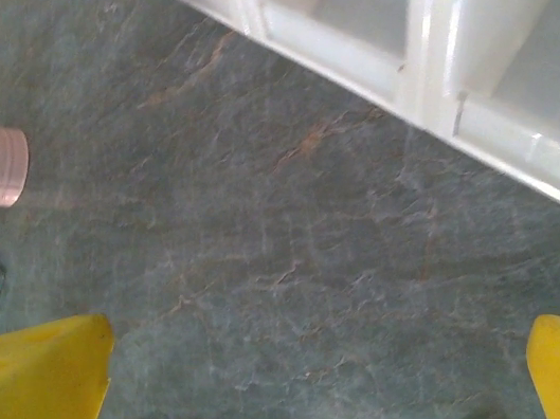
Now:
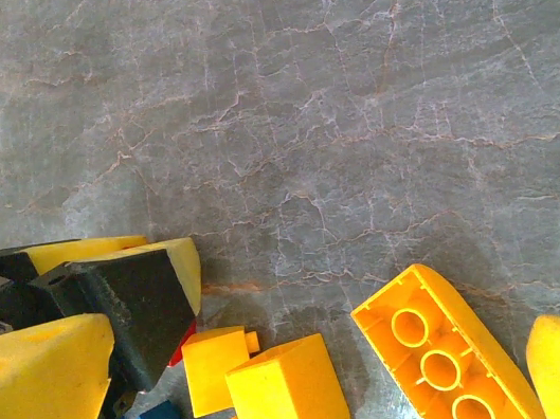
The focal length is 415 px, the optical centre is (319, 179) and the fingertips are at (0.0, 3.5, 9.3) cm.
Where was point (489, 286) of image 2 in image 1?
out of view
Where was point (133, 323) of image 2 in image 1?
out of view
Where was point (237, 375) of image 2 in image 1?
out of view
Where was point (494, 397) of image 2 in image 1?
out of view
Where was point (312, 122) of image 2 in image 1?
[364, 297]
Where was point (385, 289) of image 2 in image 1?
out of view
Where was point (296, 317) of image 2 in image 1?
out of view
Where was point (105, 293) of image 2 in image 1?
out of view
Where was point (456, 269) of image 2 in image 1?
out of view
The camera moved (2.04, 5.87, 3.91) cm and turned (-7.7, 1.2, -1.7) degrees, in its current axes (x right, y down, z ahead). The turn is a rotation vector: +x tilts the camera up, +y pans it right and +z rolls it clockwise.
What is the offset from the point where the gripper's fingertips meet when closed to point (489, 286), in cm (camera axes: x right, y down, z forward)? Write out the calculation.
Same point in image 1: out of view, so can't triangulate
Depth by eye ≈ 14.7 cm
Right of the camera = (x - centre x) · depth / focal length = (489 - 319) · 14.7 / 415 = 6.0 cm
Down from the camera = (y - centre y) · depth / focal length = (286 - 179) · 14.7 / 415 = 3.8 cm
From the fingertips = (right, down, depth) - fingertips = (6.0, 3.8, 14.7) - (0.0, 3.5, 9.3) = (6.0, 0.3, 5.4) cm
Between the fingers? no
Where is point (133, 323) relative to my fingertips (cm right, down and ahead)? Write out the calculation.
Same point in image 1: out of view, so can't triangulate
Depth by eye ≈ 16.3 cm
Right of the camera = (x - centre x) · depth / focal length = (133 - 319) · 16.3 / 415 = -7.3 cm
Down from the camera = (y - centre y) · depth / focal length = (323 - 179) · 16.3 / 415 = 5.7 cm
From the fingertips = (right, down, depth) - fingertips = (-7.3, 5.7, 16.3) - (0.0, 3.5, 9.3) = (-7.3, 2.2, 7.0) cm
Between the fingers? no
